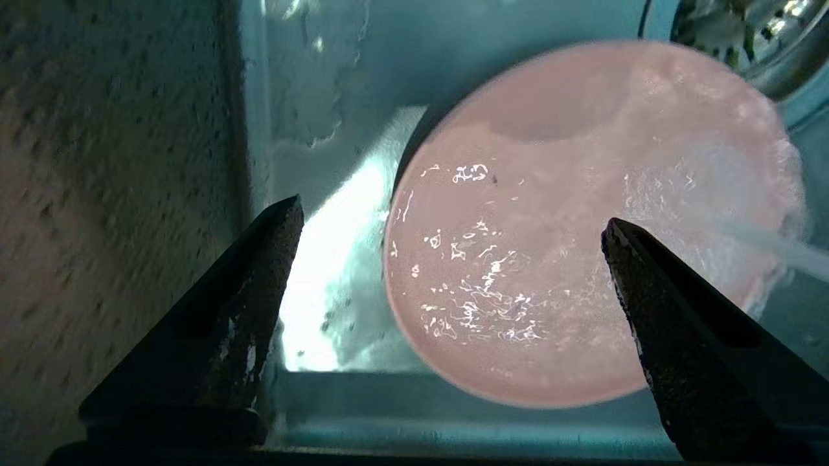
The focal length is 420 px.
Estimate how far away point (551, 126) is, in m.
0.184
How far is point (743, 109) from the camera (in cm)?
17.4
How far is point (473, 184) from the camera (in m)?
0.195
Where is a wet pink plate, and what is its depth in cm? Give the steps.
Location: (620, 130)
Opposite edges: (411, 345), (761, 95)
Size in the image = sqrt((761 - 411)**2 + (345 - 95)**2) = 430 px
Physical size ~ 19.0 cm
Distance from the camera = focal length * physical size / size in the image = 420 * 19.0 / 430 = 18.6 cm
